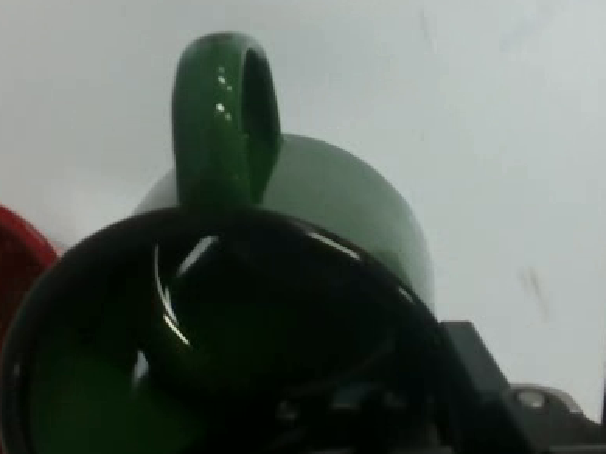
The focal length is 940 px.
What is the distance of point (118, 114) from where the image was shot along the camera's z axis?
1.356 feet

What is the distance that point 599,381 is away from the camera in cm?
40.2

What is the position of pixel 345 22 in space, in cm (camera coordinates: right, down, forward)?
(1.9, -9.2, 41.9)

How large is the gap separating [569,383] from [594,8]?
164mm

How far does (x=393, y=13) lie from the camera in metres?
0.420

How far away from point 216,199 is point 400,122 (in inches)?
10.46

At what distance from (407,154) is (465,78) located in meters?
0.043

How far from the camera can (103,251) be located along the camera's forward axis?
6.37 inches

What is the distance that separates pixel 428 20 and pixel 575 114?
7.6cm

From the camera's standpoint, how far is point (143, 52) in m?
0.417

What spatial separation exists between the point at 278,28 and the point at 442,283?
0.134m

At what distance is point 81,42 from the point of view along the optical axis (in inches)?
16.42

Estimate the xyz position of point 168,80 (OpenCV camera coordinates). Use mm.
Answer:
(-60, -66, 415)

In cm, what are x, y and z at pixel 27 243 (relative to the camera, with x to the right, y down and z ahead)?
(-9.3, 0.5, 31.5)

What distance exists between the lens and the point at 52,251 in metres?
0.315

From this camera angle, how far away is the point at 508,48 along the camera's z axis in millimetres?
418

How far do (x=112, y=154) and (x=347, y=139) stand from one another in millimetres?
104

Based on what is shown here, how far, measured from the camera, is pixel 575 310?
1.328 ft
